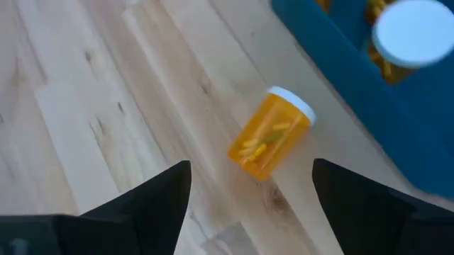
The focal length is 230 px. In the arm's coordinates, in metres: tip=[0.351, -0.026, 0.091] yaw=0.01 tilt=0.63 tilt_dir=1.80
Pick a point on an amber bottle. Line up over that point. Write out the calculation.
Amber bottle: at (269, 133)
Going straight down, the gripper lands at: (257, 178)
Gap right in the picture ≈ 0.010 m
Gap up in the picture ≈ 0.032 m
Picture right, in the arm's axes = (cos(yaw), sin(yaw)) = (cos(0.01), sin(0.01)) = (1.000, 0.010)
Picture up, in the arm's axes = (-sin(yaw), cos(yaw)) = (-0.010, 1.000)
Move = gap right × picture right + gap up × picture up = 0.010 × (1.000, 0.010) + 0.032 × (-0.010, 1.000) = (0.010, 0.032) m
Target = tip + move = (0.351, -0.026) + (0.010, 0.032) = (0.361, 0.006) m
Distance to move = √(0.010² + 0.032²) = 0.034 m
Lined up before the move (within 0.02 m)? 0.034 ≥ 0.02, so no
